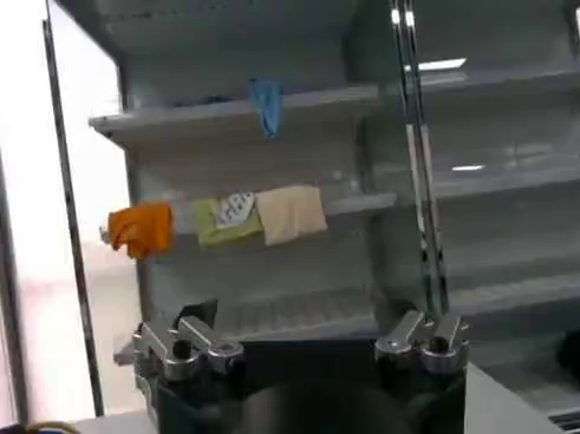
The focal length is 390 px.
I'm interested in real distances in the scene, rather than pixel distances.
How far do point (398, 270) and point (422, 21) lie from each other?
1065 millimetres

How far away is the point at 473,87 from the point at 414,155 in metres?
0.444

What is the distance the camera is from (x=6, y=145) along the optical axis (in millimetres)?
1752

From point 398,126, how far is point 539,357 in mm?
1117

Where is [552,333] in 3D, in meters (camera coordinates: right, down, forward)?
(1.051, 0.466, 1.550)

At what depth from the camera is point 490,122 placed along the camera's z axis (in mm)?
1612

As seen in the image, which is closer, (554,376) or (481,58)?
(554,376)

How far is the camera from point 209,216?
1.163 metres

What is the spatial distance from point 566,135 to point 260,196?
1354 millimetres

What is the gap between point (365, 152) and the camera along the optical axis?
1503 millimetres

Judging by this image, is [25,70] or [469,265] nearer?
[469,265]

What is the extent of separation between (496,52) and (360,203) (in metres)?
1.033

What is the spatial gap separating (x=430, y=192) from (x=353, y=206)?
23.2cm

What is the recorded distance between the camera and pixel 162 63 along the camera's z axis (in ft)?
5.175

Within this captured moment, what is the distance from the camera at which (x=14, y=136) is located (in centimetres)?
175.1

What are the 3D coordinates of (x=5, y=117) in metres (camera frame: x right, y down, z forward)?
(-1.287, -0.450, 1.750)

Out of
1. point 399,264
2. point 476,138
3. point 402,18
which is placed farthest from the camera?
point 476,138

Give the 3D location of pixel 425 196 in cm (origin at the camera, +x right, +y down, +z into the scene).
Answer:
(37.2, -5.6, 107.4)

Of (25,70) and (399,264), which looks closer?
(399,264)

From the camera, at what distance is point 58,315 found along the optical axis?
5.705 ft

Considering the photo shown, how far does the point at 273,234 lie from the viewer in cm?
115.2

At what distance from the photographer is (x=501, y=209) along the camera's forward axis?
62.46 inches

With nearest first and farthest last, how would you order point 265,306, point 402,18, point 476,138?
point 402,18 < point 265,306 < point 476,138
